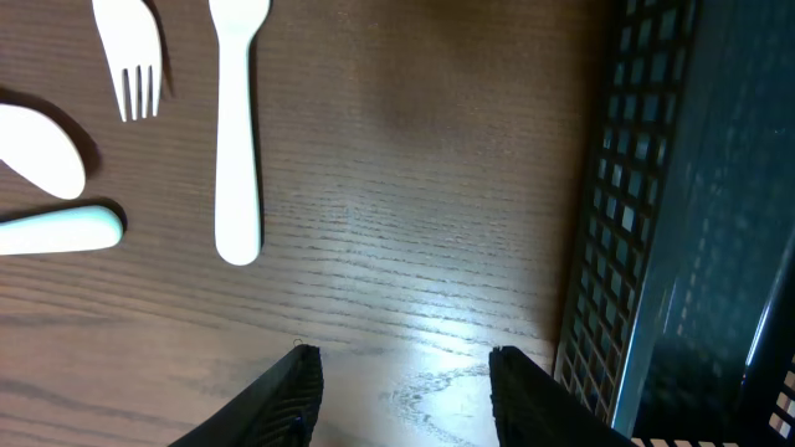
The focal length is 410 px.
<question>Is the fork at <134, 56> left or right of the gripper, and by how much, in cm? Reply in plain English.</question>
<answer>Centering the tool tip on the fork at <134, 56> calls for a sideways translation of 11.7 centimetres to the left.</answer>
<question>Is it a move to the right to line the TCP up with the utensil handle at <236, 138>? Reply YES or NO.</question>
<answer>NO</answer>
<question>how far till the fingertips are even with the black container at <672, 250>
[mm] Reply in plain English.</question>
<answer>The fingertips would draw level with the black container at <672, 250> after a forward move of 26 millimetres.</answer>
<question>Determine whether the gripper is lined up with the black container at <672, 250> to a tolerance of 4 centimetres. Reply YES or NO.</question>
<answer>NO</answer>
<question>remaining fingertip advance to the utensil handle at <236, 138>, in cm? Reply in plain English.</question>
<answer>Looking down the gripper's axis, the fingertips are behind the utensil handle at <236, 138> by 11.2 centimetres.</answer>
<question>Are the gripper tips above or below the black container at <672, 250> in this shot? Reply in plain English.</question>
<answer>The gripper tips appear below the black container at <672, 250> in the shot.</answer>
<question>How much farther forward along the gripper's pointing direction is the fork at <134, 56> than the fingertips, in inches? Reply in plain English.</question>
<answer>Counting only the direction the gripper points, the fork at <134, 56> is ahead of the jaw tips by 4.7 inches.</answer>
